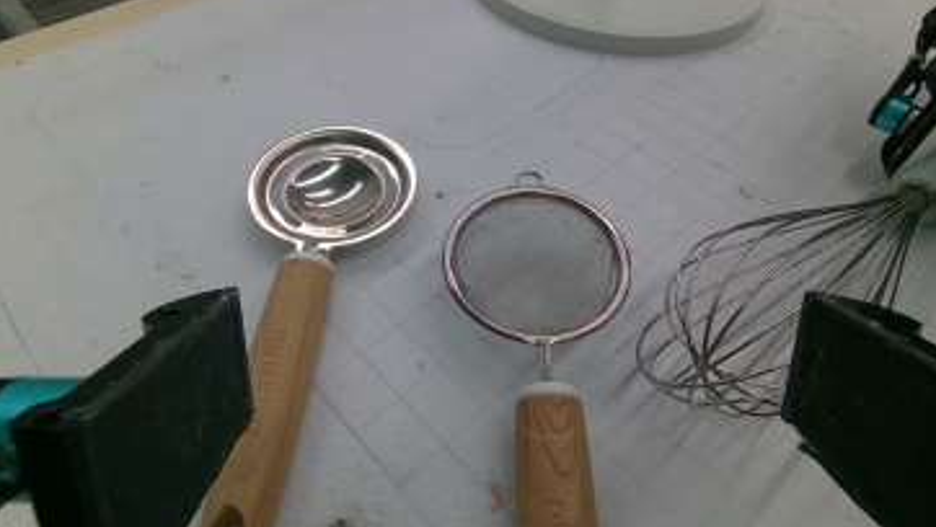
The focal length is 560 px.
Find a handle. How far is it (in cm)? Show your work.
Pixel: (557, 505)
Opposite edges: (518, 490), (593, 485)
Apparent size = √((593 - 518)² + (490 - 485)²) = 75 px
Actual size ≈ 2.1 cm
Depth = focal length × actual size / apparent size = 560 × 2.1 / 75 = 15.7 cm
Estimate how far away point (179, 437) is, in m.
0.072
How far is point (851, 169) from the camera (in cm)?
28.0
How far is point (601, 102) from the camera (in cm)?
30.8
